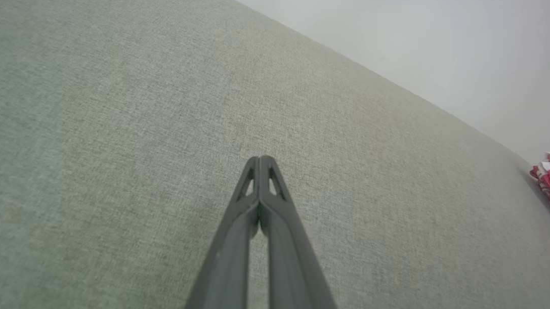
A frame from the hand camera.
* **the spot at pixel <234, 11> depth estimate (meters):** 0.299
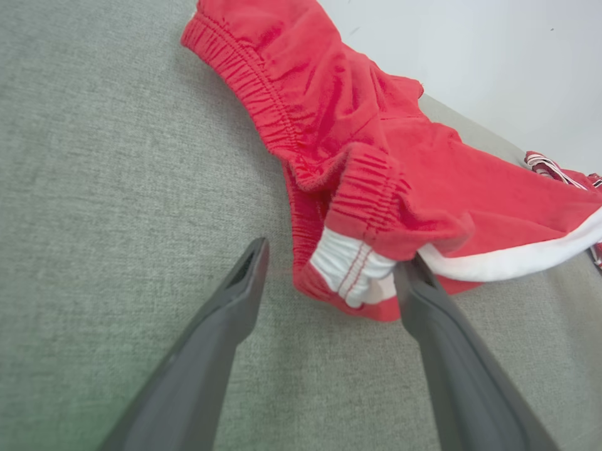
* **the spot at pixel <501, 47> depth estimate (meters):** 0.575
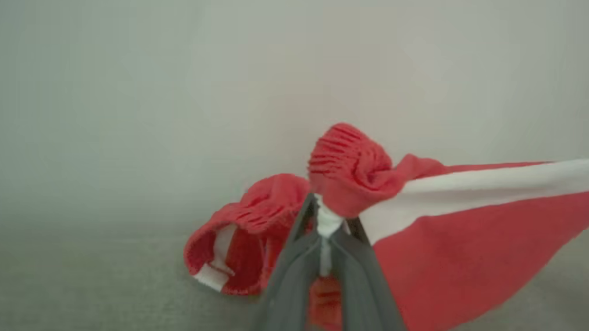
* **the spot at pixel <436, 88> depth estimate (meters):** 0.328
